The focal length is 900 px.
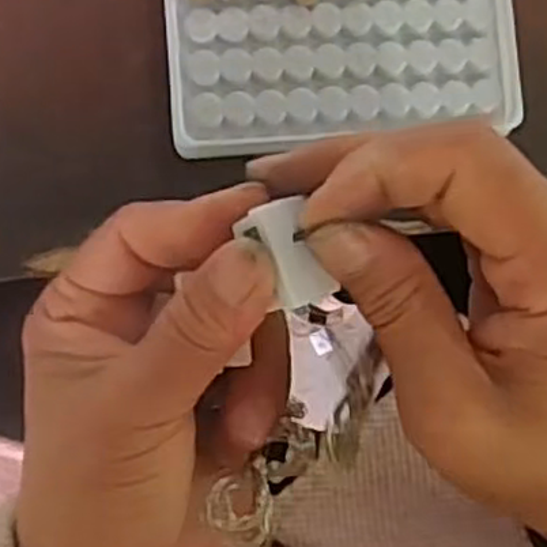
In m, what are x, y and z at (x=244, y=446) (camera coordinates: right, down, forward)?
(-0.008, 0.046, 0.247)

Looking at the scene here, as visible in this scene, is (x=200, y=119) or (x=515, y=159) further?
(x=200, y=119)

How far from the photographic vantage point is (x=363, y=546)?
39.3cm

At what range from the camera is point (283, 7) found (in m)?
0.331

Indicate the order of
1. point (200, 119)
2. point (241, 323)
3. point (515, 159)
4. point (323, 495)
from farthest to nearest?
point (323, 495)
point (200, 119)
point (241, 323)
point (515, 159)

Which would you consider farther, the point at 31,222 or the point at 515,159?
the point at 31,222

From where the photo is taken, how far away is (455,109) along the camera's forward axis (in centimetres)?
33.8

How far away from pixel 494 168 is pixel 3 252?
20.6 cm

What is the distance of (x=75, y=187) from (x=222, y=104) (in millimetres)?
66

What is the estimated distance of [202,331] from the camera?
0.741ft

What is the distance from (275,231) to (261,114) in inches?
4.63

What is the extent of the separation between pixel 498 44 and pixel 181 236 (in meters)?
0.170

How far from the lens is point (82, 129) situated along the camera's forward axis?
34.7 cm

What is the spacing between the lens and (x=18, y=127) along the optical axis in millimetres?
343

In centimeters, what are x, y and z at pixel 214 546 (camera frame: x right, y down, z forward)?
(-1.7, 7.7, 26.2)

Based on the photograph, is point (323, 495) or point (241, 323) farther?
point (323, 495)

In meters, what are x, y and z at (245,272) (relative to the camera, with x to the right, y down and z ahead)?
(-0.007, 0.000, 0.221)

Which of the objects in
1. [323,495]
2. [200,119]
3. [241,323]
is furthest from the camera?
[323,495]

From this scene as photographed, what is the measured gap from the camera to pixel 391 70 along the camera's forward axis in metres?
0.335

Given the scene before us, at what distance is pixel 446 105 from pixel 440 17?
3.4 cm

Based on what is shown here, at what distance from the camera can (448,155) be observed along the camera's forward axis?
0.672 feet

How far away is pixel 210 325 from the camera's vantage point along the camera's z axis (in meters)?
0.226

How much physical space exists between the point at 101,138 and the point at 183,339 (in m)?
0.146
